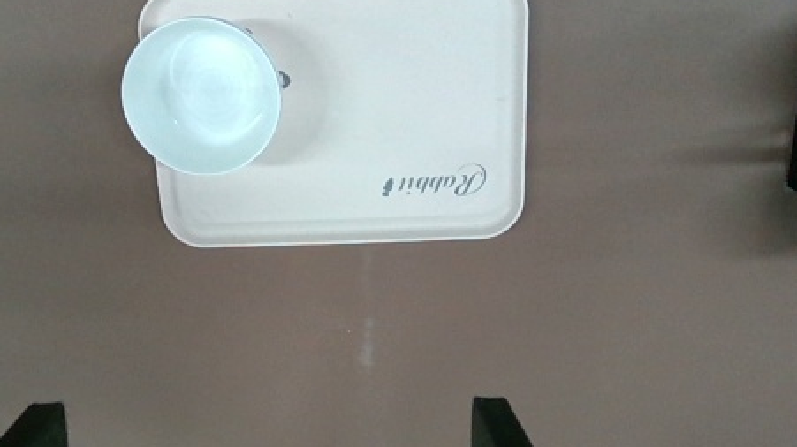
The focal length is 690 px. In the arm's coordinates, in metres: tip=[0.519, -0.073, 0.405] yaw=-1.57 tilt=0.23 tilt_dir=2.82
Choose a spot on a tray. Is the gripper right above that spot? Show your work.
Tray: at (416, 94)
Where the gripper would land: (339, 77)
Gap right in the image ≈ 0.062 m
Gap up in the image ≈ -0.014 m
Image right, in the arm's axes = (cos(yaw), sin(yaw)) = (cos(-1.57), sin(-1.57)) = (0.001, -1.000)
Image up, in the arm's axes = (-sin(yaw), cos(yaw)) = (1.000, 0.001)
Move = gap right * image right + gap up * image up = 0.062 * (0.001, -1.000) + (-0.014) * (1.000, 0.001) = (-0.014, -0.062) m
Target = tip + move = (0.519, -0.073) + (-0.014, -0.062) = (0.505, -0.135) m
Length of the move = sqrt((-0.014)^2 + (-0.062)^2) = 0.064 m
Lined up (within 0.02 m)? 0.064 >= 0.02, so no
